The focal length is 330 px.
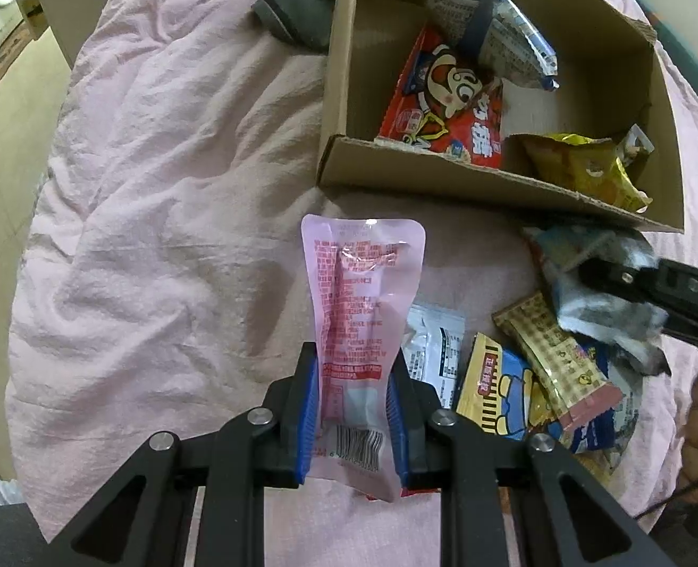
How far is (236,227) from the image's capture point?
0.165 metres

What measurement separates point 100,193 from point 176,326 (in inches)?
4.45

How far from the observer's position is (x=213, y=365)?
0.152 metres

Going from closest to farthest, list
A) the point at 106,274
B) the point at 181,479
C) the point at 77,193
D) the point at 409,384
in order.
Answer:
the point at 181,479 < the point at 409,384 < the point at 106,274 < the point at 77,193

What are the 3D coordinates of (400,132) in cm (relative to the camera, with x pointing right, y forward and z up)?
(2.8, 16.7, 8.4)

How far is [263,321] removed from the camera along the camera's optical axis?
16.0 centimetres

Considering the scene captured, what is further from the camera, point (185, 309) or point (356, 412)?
point (185, 309)

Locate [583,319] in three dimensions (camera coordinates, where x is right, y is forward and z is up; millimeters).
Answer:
(139, 158, -22)

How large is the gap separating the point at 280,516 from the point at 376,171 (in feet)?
0.588

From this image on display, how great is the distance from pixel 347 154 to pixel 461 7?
124mm

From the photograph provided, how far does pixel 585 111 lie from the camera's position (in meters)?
0.232

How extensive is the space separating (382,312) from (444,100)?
12.8 centimetres

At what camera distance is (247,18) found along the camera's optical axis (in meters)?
0.214

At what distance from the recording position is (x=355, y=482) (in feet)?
0.336

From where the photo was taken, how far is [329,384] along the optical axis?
0.105 metres

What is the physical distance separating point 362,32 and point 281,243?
0.178m

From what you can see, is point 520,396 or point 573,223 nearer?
point 520,396

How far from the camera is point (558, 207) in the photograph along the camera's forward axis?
0.167 m

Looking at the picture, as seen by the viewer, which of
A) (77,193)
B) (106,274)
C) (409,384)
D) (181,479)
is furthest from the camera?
(77,193)

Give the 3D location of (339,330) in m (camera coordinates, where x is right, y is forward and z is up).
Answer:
(-0.003, 0.106, -0.015)

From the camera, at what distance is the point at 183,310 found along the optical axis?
0.504 feet

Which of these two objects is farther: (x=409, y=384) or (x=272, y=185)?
(x=272, y=185)

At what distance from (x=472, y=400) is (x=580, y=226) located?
0.135m
